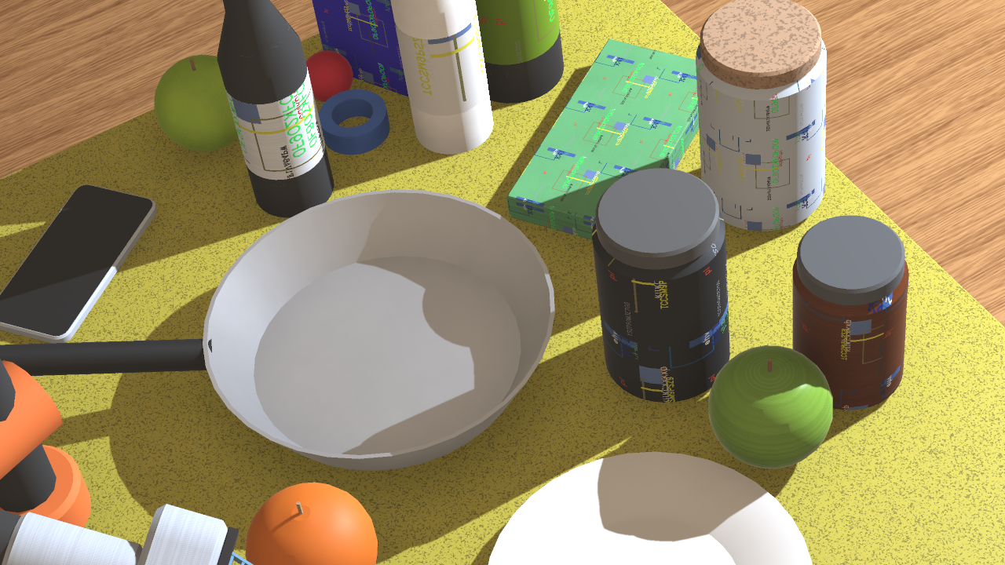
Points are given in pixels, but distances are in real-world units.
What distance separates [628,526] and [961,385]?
24.4cm

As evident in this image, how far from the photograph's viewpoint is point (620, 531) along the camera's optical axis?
1.322 metres

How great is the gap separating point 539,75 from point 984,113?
3.138ft

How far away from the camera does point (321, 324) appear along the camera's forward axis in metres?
1.467

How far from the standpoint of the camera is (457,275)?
1.485 metres

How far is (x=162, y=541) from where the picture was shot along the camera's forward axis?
1.134 m

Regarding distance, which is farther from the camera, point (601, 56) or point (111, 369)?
point (601, 56)

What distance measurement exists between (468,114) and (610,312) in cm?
26.6

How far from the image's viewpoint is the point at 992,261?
2.239 meters

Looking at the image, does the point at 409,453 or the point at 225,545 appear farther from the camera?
the point at 409,453

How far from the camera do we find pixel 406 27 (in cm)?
148.9

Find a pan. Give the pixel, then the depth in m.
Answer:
[359, 329], 1.460 m

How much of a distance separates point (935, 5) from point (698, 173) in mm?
1089

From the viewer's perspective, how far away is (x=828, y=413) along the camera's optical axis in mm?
1316

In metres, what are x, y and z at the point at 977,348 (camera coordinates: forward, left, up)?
(1.396, -0.318, -0.044)

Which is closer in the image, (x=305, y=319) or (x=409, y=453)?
(x=409, y=453)

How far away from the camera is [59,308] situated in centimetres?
149.8

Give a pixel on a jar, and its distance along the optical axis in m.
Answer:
(852, 308), 1.296 m

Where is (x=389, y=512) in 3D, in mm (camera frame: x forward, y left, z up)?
(1357, 74, -149)
